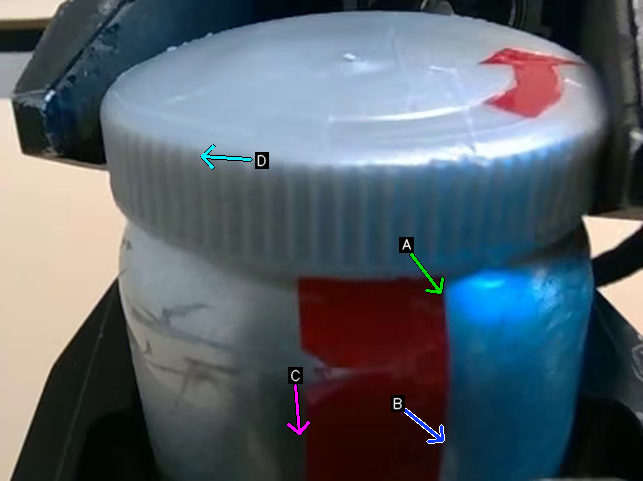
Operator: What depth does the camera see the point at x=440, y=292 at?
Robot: 0.072 meters or so.
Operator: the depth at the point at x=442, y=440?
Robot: Depth: 0.077 meters.
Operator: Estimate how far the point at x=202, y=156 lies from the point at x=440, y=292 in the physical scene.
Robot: Best guess: 0.028 meters.
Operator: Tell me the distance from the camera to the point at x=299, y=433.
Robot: It's 0.077 meters away.
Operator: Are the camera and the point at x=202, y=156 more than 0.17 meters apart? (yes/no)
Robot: no
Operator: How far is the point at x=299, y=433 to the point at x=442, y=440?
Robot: Best guess: 0.016 meters.
